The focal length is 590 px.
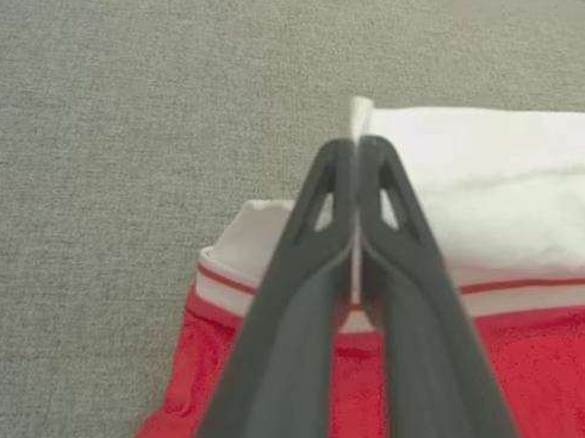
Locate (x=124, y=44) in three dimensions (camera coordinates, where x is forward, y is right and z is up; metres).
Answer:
(0.266, -0.078, 0.081)

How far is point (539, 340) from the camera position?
21.5 centimetres

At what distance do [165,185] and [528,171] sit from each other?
0.135 m

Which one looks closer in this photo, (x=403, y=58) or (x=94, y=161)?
(x=94, y=161)

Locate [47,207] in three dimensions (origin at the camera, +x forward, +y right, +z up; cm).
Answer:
(21.7, -8.8, 0.5)

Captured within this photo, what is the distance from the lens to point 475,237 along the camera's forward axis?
15.8 centimetres

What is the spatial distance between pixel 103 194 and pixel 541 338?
170 mm

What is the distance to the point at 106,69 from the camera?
256mm

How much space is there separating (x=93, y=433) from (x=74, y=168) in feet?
0.314

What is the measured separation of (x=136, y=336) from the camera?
199 millimetres

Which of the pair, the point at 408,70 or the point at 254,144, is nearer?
the point at 254,144

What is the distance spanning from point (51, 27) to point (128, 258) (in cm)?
12.7

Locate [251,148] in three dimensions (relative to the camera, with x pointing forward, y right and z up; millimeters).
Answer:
(245, -17, 30)

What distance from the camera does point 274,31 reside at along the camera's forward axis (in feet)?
0.959

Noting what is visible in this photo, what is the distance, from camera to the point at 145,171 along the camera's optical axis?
231mm

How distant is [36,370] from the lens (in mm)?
189

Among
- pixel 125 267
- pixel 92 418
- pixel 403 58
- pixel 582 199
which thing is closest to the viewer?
pixel 582 199

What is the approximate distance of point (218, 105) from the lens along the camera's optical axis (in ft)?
0.838

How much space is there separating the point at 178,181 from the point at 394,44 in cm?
14.7

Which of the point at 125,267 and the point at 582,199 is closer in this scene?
the point at 582,199

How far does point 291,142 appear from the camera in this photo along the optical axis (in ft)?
0.823

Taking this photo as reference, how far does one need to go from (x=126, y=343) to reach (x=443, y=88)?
19.0 cm

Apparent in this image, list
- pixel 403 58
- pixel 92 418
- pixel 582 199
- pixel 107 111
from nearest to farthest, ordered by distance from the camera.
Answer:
pixel 582 199 < pixel 92 418 < pixel 107 111 < pixel 403 58
